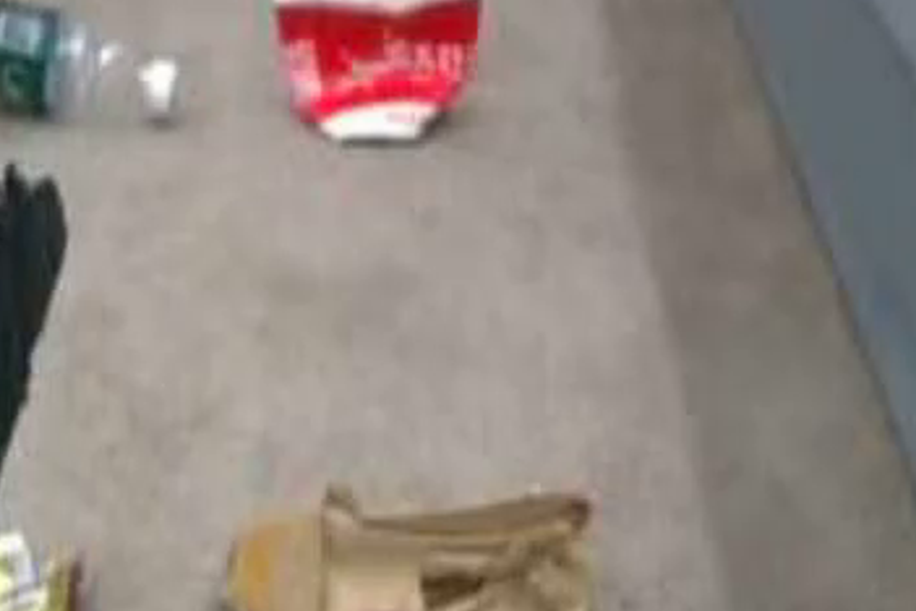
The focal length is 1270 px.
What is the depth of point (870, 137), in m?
0.80
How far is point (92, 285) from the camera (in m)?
0.83
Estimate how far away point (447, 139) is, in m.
1.01
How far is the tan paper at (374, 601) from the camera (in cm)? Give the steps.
Physical size: about 17.4 cm
Endpoints: (228, 601), (588, 601)
Apparent size = 588 - 228 = 360 px
Depth = focal length * physical size / apparent size = 1270 * 17.4 / 360 = 61.4 cm
